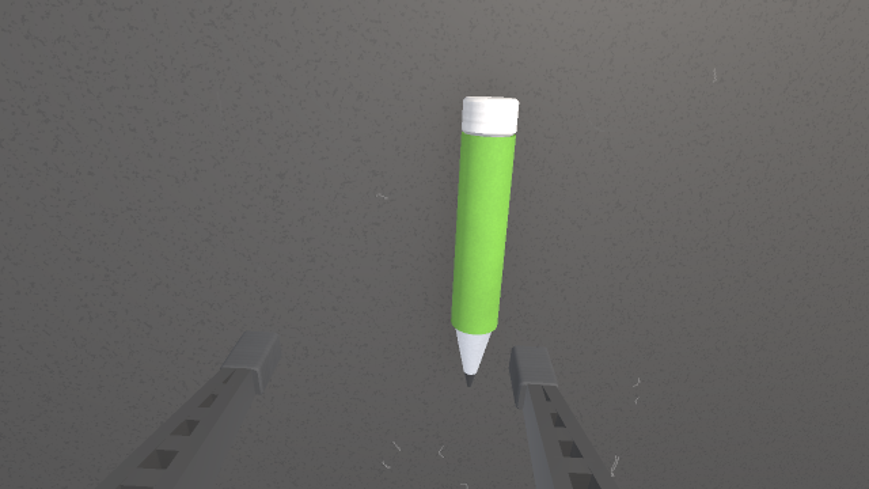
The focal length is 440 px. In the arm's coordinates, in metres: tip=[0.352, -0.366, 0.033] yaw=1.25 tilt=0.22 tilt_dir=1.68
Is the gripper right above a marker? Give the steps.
Marker: at (481, 222)
Going straight down, the gripper lands at: (383, 280)
Gap right in the image: about 0.031 m
Gap up in the image: about 0.028 m
Image right, in the arm's axes = (cos(yaw), sin(yaw)) = (cos(1.25), sin(1.25)) = (0.315, 0.949)
Image up, in the arm's axes = (-sin(yaw), cos(yaw)) = (-0.949, 0.315)
Move = gap right * image right + gap up * image up = 0.031 * (0.315, 0.949) + 0.028 * (-0.949, 0.315) = (-0.017, 0.038) m
Target = tip + move = (0.352, -0.366) + (-0.017, 0.038) = (0.335, -0.328) m
Distance to move = sqrt((-0.017)^2 + 0.038^2) = 0.042 m
Lined up (within 0.02 m)? 0.042 >= 0.02, so no
